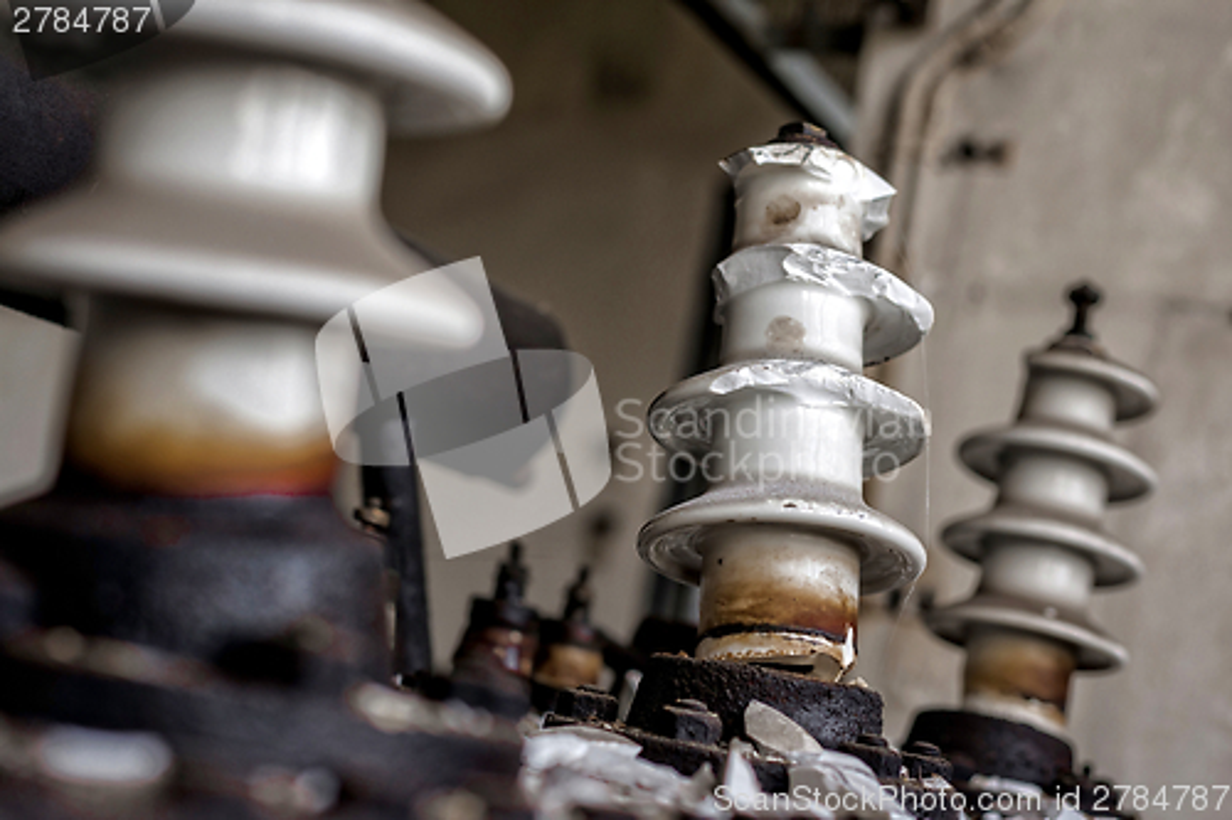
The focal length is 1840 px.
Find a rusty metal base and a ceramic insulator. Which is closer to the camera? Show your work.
Rusty metal base: at (762, 685), depth: about 110.9 cm
Ceramic insulator: at (1045, 533), depth: about 157.0 cm
Comparison: 110.9 < 157.0
Closer: rusty metal base
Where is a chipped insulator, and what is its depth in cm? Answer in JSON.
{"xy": [792, 417], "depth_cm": 116.8}
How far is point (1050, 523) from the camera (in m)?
1.577
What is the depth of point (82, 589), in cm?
83.7
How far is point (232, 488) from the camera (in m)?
0.862
